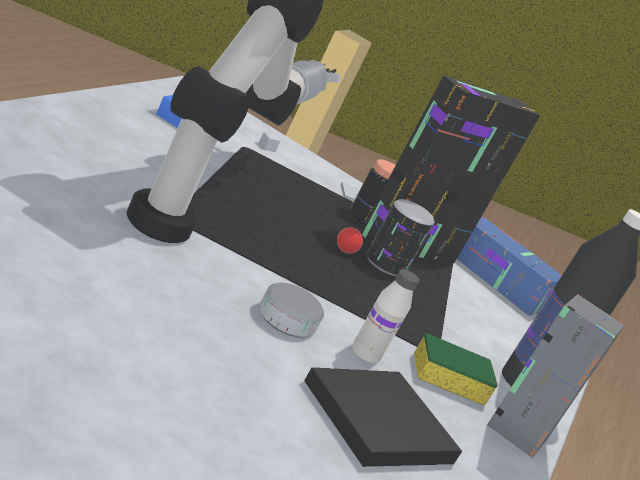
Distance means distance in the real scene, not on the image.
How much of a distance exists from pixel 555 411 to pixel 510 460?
87mm

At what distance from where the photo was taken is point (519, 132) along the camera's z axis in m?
1.69

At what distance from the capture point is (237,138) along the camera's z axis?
73.91 inches

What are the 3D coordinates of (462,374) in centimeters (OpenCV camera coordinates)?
(19.7, 18.6, 136.4)

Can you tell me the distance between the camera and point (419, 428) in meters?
1.21

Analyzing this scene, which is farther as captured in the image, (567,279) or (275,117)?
(275,117)

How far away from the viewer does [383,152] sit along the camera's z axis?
5057mm

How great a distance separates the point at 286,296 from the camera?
1.33 meters

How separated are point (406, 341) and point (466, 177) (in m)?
0.38

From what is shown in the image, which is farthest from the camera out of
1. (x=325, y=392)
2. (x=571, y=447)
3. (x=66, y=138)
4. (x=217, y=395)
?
(x=571, y=447)

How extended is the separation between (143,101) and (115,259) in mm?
613

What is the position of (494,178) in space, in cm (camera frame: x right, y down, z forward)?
(30.5, -10.8, 172.7)

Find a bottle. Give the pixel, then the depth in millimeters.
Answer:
(385, 317), 1321 millimeters

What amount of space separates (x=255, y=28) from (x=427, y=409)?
55.8 cm

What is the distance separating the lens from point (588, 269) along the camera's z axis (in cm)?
139.4

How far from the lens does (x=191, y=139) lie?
1.33 m

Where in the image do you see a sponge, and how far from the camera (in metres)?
(455, 369), 1.360 metres

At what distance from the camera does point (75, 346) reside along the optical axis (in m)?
1.08

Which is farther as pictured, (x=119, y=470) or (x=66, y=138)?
(x=66, y=138)
